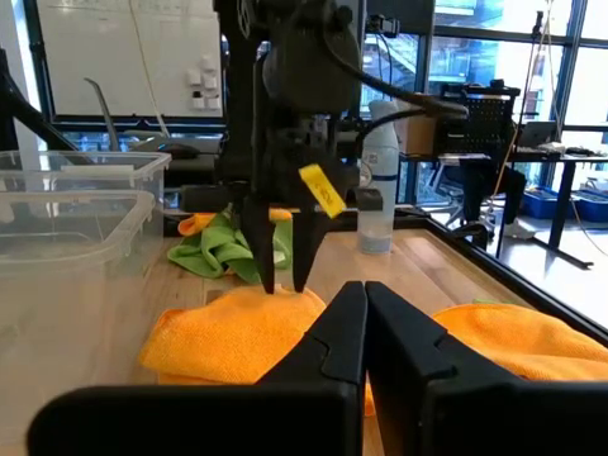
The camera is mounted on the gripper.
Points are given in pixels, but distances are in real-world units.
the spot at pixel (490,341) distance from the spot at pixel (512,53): 4.68 m
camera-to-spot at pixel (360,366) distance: 0.06 m
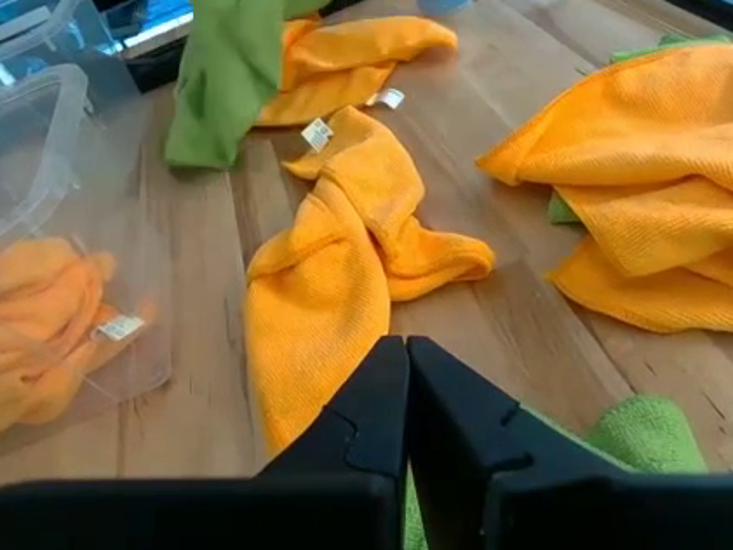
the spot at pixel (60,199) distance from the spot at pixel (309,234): 0.14 m
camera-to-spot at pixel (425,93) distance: 0.49 m
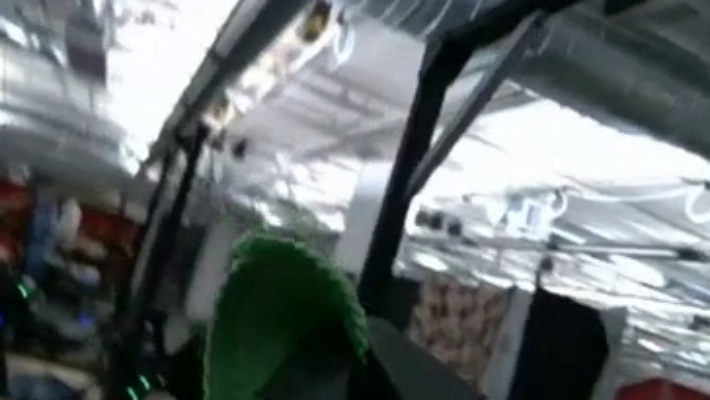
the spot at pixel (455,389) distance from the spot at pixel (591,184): 4.21 m
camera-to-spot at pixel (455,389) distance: 0.08 m
